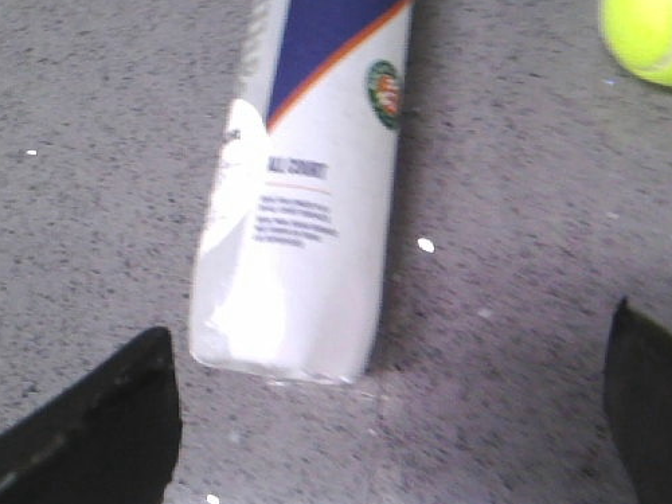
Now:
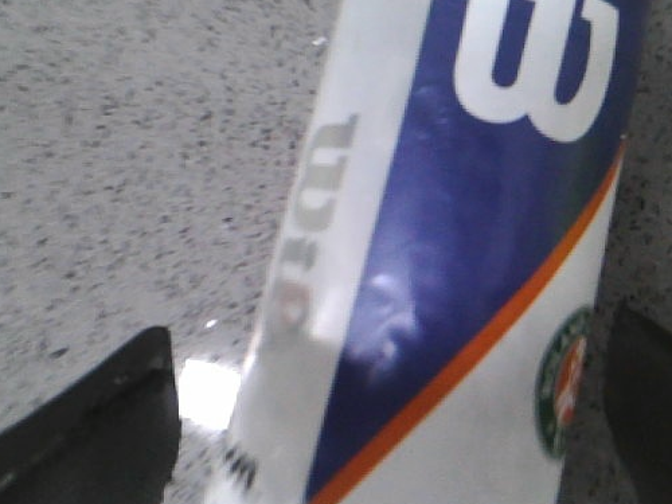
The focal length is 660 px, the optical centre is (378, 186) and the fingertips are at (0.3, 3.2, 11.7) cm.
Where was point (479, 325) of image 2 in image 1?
[332, 50]
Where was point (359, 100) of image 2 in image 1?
out of view
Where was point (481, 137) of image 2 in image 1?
out of view
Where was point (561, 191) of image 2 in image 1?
[368, 3]
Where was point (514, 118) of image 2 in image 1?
out of view
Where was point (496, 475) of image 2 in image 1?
[350, 111]
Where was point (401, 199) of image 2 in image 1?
[292, 7]
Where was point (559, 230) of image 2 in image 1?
[369, 18]
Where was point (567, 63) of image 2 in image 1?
out of view
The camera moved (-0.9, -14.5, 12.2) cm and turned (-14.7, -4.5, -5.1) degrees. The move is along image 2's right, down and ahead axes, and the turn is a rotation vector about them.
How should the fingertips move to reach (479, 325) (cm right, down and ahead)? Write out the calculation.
Same point in image 1: (332, 50)
Lens distortion: small
Without the rotation = (332, 50) rotated by (14.7, 4.5, 5.1) degrees = (404, -142)
Disparity in y = -142 − 325 = -467 px
Pixels from centre = -142 − 186 = -328 px
Depth = (focal length × move down − pixels from centre × move ahead) ÷ disparity = (660 × (-14.5) − (-328) × 12.2) ÷ (-467) = (-9570 − (-4001.6)) ÷ (-467) = -5568.4 ÷ (-467) = 11.9 cm
Right of the camera = (x − centre x) × depth ÷ focal length = (479 − 378) × 11.9 ÷ 660 = 1.8 cm
Down from the camera = (y − centre y) × depth ÷ focal length = (325 − 186) × 11.9 ÷ 660 = 2.5 cm
From the fingertips = (right, down, depth) − fingertips = (1.8, 2.5, 11.9) − (0.3, 3.2, 11.7) = (1.5, -0.7, 0.2) cm
Would closing now pinch that exact spot? yes
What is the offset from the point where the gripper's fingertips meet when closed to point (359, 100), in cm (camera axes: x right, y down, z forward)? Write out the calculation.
Same point in image 1: out of view, so can't triangulate
Estimated depth ≈ 13.3 cm
Right of the camera = (x − centre x) × depth ÷ focal length = (359 − 378) × 13.3 ÷ 660 = -0.4 cm
Down from the camera = (y − centre y) × depth ÷ focal length = (100 − 186) × 13.3 ÷ 660 = -1.7 cm
From the fingertips = (right, down, depth) − fingertips = (-0.4, -1.7, 13.3) − (0.3, 3.2, 11.7) = (-0.7, -4.9, 1.6) cm
Would closing now pinch that exact spot? no
